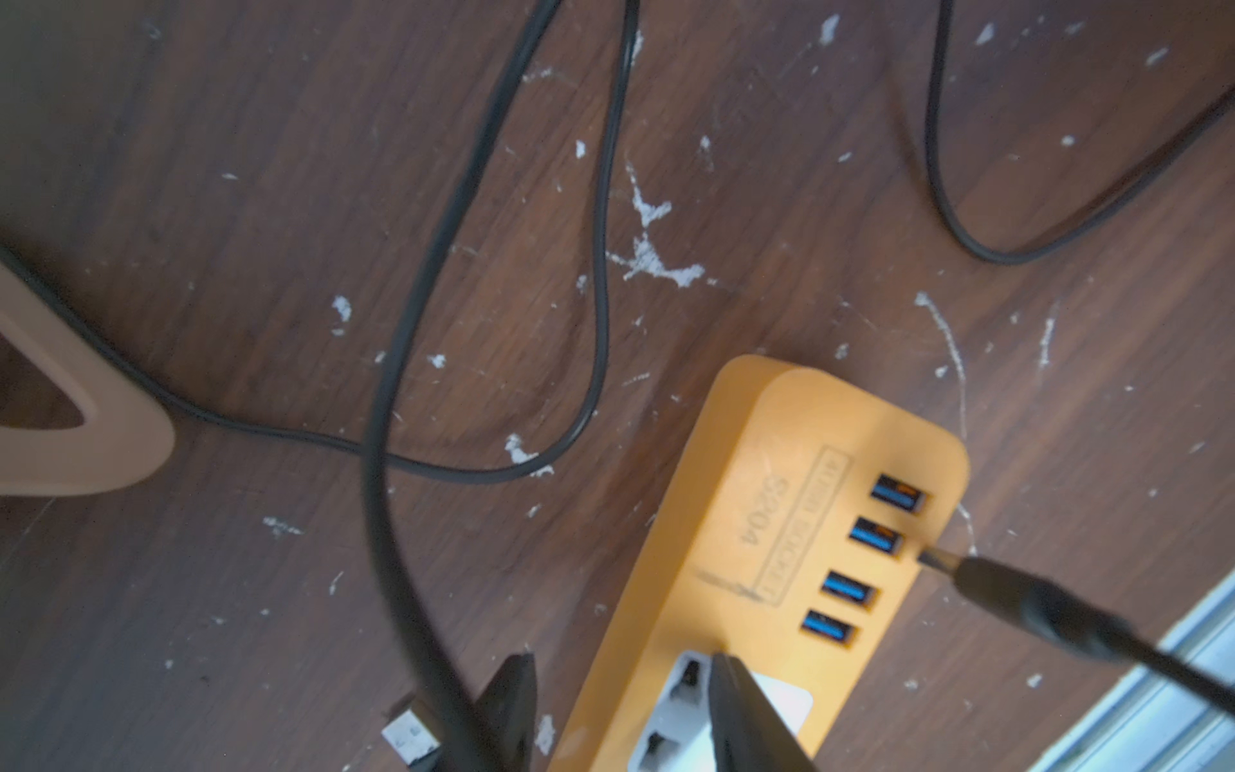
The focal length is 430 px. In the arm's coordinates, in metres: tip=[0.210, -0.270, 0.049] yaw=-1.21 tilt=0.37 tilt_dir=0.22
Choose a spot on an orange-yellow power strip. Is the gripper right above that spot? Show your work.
Orange-yellow power strip: pixel (817, 486)
Where the gripper would land: (611, 579)
Gap right in the image ≈ 0.043 m
Gap up in the image ≈ 0.034 m
Image right, in the arm's axes = (cos(yaw), sin(yaw)) = (cos(-1.21), sin(-1.21)) = (0.353, -0.936)
Image up, in the arm's axes = (-sin(yaw), cos(yaw)) = (0.936, 0.353)
Move = gap right * image right + gap up * image up = 0.043 * (0.353, -0.936) + 0.034 * (0.936, 0.353) = (0.047, -0.028) m
New position = tip + move = (0.210, -0.270) + (0.047, -0.028) = (0.257, -0.298) m
Length of the move = sqrt(0.047^2 + (-0.028)^2) = 0.055 m
Lined up (within 0.02 m)? 0.055 >= 0.02, so no
